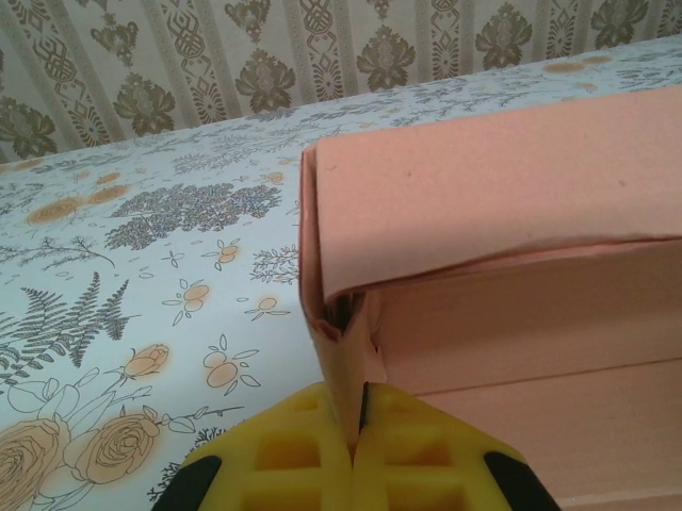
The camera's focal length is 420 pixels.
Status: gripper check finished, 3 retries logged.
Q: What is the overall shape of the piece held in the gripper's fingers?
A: A rectangular, open box shape
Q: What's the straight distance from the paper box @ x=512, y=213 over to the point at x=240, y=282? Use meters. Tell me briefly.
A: About 0.180 m, straight-line.
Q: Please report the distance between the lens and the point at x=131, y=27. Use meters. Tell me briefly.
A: About 0.429 m.
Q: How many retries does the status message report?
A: 3 retries
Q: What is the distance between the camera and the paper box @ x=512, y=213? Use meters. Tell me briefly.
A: I'd estimate 0.056 m.
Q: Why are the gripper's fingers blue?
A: They aren't blue; they're yellow.
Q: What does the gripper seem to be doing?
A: It seems to be gripping the edge of a pinkish cardboard or paper box on a table.
